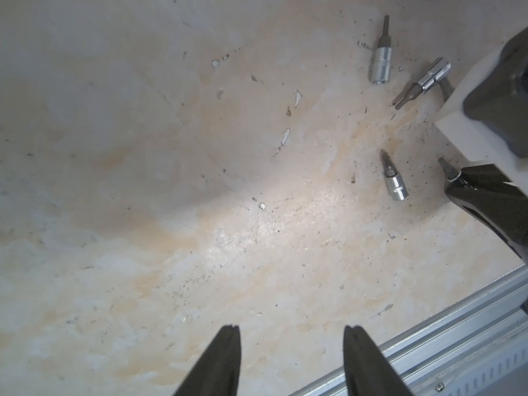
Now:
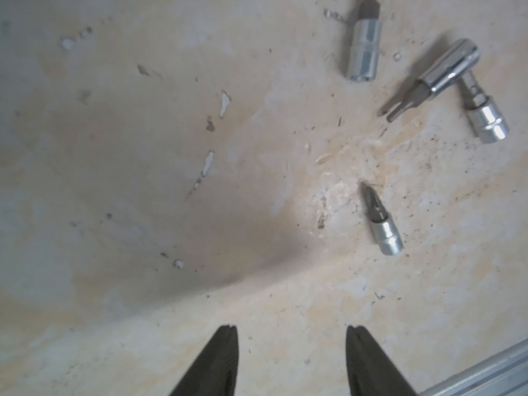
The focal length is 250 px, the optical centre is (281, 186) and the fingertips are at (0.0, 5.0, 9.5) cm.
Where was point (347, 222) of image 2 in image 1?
[370, 179]
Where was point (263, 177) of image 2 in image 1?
[318, 146]
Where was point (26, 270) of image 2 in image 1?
[170, 206]
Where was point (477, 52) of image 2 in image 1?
[449, 64]
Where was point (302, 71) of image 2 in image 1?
[344, 78]
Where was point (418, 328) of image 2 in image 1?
[419, 264]
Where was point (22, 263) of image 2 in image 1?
[169, 201]
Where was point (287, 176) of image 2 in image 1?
[332, 146]
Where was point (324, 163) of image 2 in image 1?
[356, 137]
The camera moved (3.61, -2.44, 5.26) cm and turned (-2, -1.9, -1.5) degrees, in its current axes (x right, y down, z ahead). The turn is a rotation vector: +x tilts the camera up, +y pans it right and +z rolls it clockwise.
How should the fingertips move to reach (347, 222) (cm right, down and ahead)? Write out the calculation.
In image 1: (370, 179)
Lens distortion: small
With the camera's turn undone = (370, 179) rotated by (2, 1.9, 1.5) degrees = (380, 173)
Parallax in y = 173 - 222 = -49 px
Pixels from centre = 173 - 186 = -13 px
Depth = (focal length * move down - pixels from centre * move ahead) / parallax = (250 * (-2.44) - (-13) * 5.26) / (-49) = (-610 - (-68.38)) / (-49) = -541.62 / (-49) = 11.1 cm
Right of the camera = (x - centre x) * depth / focal length = (347 - 281) * 11.1 / 250 = 2.9 cm
Down from the camera = (y - centre y) * depth / focal length = (222 - 186) * 11.1 / 250 = 1.6 cm
From the fingertips = (right, down, depth) - fingertips = (2.9, 1.6, 11.1) - (0.0, 5.0, 9.5) = (2.9, -3.4, 1.6) cm
If I closed now, would that point be between the fingertips? no
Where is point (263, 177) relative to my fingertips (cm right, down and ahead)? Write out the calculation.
In image 1: (318, 146)
Lens distortion: small
With the camera's turn undone = (318, 146) rotated by (2, 1.9, 1.5) degrees = (328, 138)
Parallax in x = 328 - 263 = 65 px
Pixels from centre = 328 - 281 = 47 px
Depth = (focal length * move right - pixels from centre * move ahead) / parallax = (250 * 3.61 - 47 * 5.26) / 65 = (902.5 - 247.22) / 65 = 655.28 / 65 = 10.1 cm
Right of the camera = (x - centre x) * depth / focal length = (263 - 281) * 10.1 / 250 = -0.7 cm
Down from the camera = (y - centre y) * depth / focal length = (177 - 186) * 10.1 / 250 = -0.4 cm
From the fingertips = (right, down, depth) - fingertips = (-0.7, -0.4, 10.1) - (0.0, 5.0, 9.5) = (-0.7, -5.4, 0.6) cm
If I closed now, would that point be between the fingertips? no
